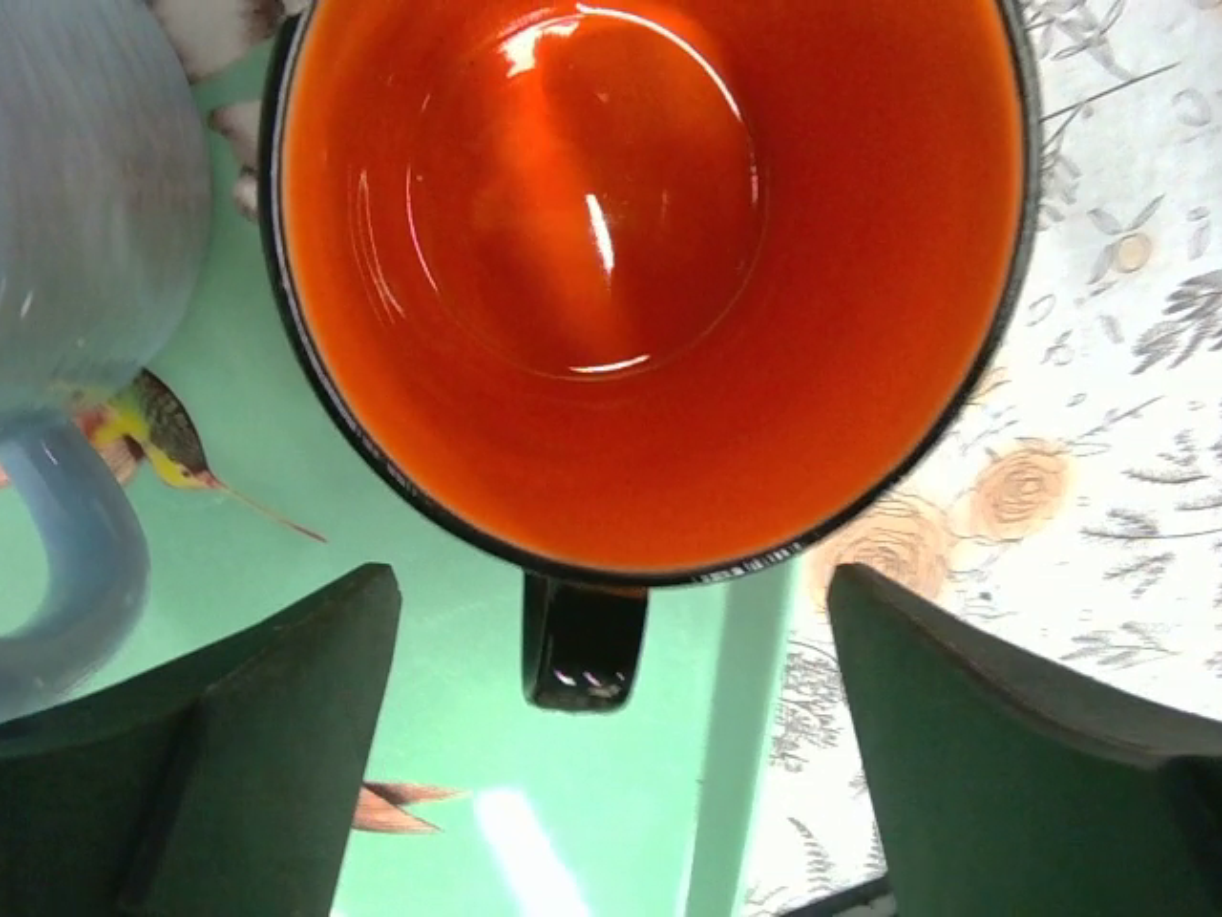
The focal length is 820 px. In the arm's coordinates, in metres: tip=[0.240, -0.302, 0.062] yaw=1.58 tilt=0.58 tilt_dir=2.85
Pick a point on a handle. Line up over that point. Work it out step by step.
Handle: at (583, 619)
Spot straight below the gripper: (618, 570)
Error right in the picture ≈ -0.010 m
Error up in the picture ≈ 0.007 m (measured in the arm's xy plane; from this camera angle, the point appears below the landing spot)
Picture right, in the arm's axes = (cos(yaw), sin(yaw)) = (cos(1.58), sin(1.58)) = (-0.009, 1.000)
Picture up, in the arm's axes = (-sin(yaw), cos(yaw)) = (-1.000, -0.009)
Move = error right × picture right + error up × picture up = -0.010 × (-0.009, 1.000) + 0.007 × (-1.000, -0.009) = (-0.007, -0.010) m
Goal = tip + move = (0.240, -0.302) + (-0.007, -0.010) = (0.233, -0.312) m
Length of the move = √((-0.007)² + (-0.010)²) = 0.012 m
Lined up already (within 0.02 m)? 0.012 < 0.02, so yes
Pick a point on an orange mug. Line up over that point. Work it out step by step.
Orange mug: at (652, 218)
Spot straight below the gripper: (618, 570)
Error right in the picture ≈ 0.015 m
Error up in the picture ≈ 0.060 m
Picture right, in the arm's axes = (cos(yaw), sin(yaw)) = (cos(1.58), sin(1.58)) = (-0.009, 1.000)
Picture up, in the arm's axes = (-sin(yaw), cos(yaw)) = (-1.000, -0.009)
Move = error right × picture right + error up × picture up = 0.015 × (-0.009, 1.000) + 0.060 × (-1.000, -0.009) = (-0.060, 0.014) m
Goal = tip + move = (0.240, -0.302) + (-0.060, 0.014) = (0.180, -0.288) m
Length of the move = √((-0.060)² + 0.014²) = 0.062 m
Lined up already (within 0.02 m)? 0.062 ≥ 0.02, so no
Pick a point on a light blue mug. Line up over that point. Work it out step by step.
Light blue mug: at (16, 157)
Spot straight below the gripper: (618, 570)
Error right in the picture ≈ -0.075 m
Error up in the picture ≈ 0.069 m
Picture right, in the arm's axes = (cos(yaw), sin(yaw)) = (cos(1.58), sin(1.58)) = (-0.009, 1.000)
Picture up, in the arm's axes = (-sin(yaw), cos(yaw)) = (-1.000, -0.009)
Move = error right × picture right + error up × picture up = -0.075 × (-0.009, 1.000) + 0.069 × (-1.000, -0.009) = (-0.068, -0.076) m
Goal = tip + move = (0.240, -0.302) + (-0.068, -0.076) = (0.172, -0.378) m
Length of the move = √((-0.068)² + (-0.076)²) = 0.102 m
Lined up already (within 0.02 m)? 0.102 ≥ 0.02, so no
